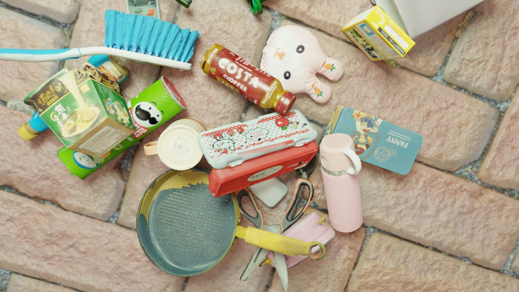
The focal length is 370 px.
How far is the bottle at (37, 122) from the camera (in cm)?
66.2
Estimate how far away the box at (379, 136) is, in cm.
71.5
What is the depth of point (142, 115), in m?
0.638
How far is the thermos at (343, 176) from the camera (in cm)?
67.9
